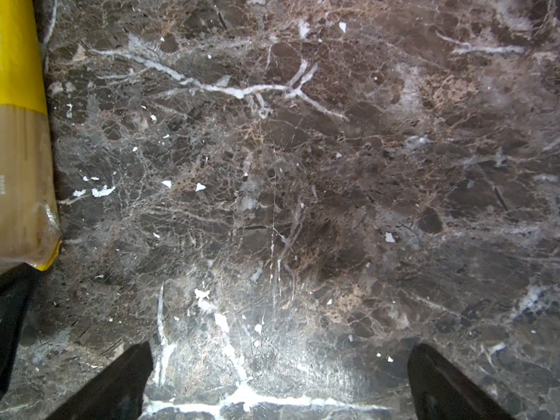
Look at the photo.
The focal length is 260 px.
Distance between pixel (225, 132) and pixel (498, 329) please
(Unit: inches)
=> Approx. 9.3 inches.
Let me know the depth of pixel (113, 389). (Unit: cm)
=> Approx. 7.5 centimetres.
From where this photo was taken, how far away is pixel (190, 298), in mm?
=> Approx. 202 millimetres.
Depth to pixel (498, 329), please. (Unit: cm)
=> Approx. 17.6 centimetres.
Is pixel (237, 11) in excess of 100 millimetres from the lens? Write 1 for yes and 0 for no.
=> 1
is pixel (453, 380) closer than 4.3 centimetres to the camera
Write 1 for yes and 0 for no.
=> 0
